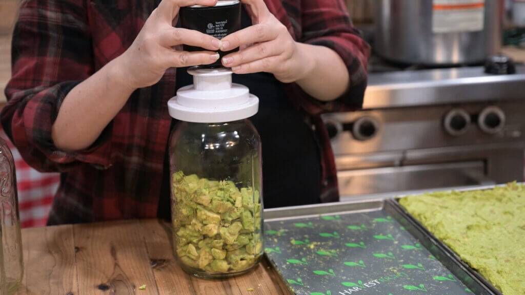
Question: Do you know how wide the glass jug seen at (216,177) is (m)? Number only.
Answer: 0.11

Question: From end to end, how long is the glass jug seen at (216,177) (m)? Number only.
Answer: 0.27

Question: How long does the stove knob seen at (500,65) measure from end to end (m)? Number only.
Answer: 0.06

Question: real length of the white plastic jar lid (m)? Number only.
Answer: 0.11

